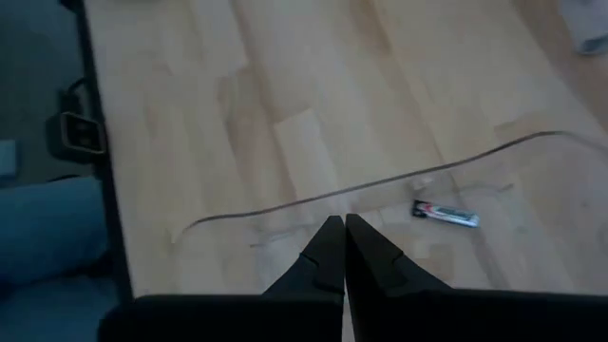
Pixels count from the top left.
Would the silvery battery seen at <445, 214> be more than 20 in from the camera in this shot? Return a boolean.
False
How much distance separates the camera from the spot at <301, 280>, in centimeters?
6.2 cm.
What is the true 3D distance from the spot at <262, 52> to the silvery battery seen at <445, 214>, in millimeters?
241 mm.
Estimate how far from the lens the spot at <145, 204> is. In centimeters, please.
33.2 cm.
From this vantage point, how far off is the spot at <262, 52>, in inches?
13.0 in.
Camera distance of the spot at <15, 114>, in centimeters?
154.6 cm.
